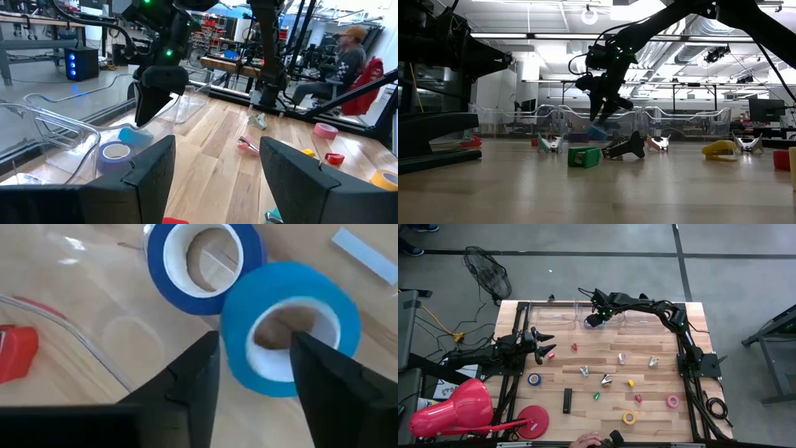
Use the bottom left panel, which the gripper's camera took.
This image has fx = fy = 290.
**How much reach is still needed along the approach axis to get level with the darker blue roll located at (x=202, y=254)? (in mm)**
It's 78 millimetres.

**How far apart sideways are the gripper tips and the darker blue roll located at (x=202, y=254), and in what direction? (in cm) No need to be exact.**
3 centimetres left, roughly.

